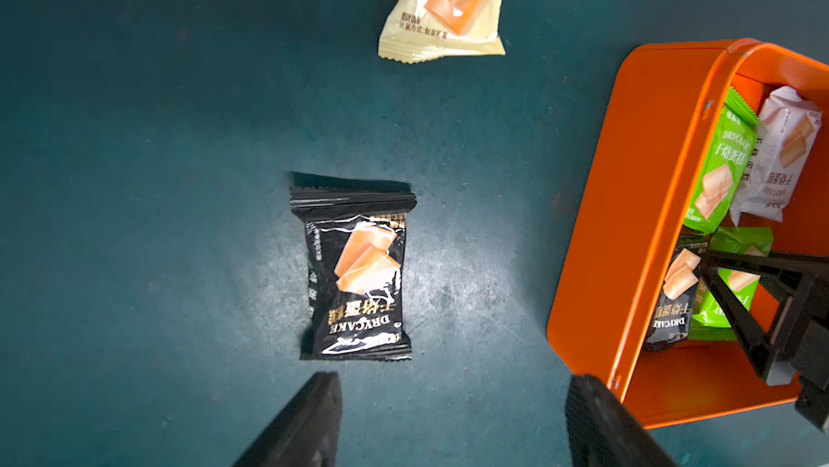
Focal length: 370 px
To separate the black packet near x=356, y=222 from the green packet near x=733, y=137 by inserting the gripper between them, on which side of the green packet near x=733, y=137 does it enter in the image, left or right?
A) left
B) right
A

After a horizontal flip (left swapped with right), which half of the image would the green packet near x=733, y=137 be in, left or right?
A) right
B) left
B

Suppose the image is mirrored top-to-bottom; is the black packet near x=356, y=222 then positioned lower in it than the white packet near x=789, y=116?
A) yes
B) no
B

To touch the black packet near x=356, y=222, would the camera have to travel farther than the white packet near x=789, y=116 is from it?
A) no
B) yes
A

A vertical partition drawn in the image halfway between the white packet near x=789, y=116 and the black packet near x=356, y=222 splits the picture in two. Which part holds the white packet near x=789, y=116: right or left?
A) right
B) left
A

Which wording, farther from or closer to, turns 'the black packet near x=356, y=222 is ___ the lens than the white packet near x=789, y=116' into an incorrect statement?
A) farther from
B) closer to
A

